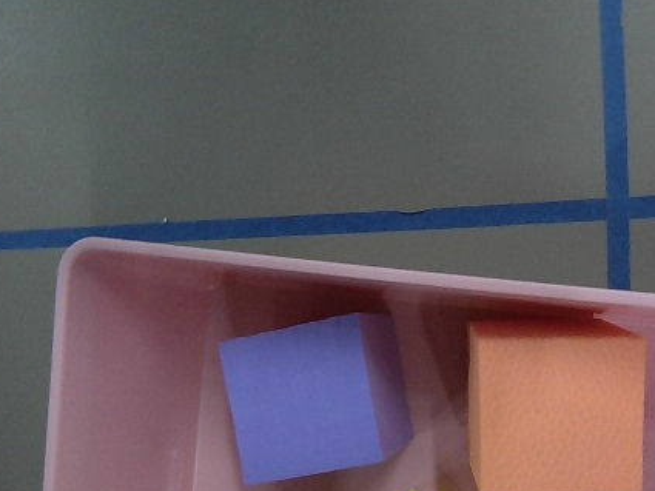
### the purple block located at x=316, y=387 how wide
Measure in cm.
7.9

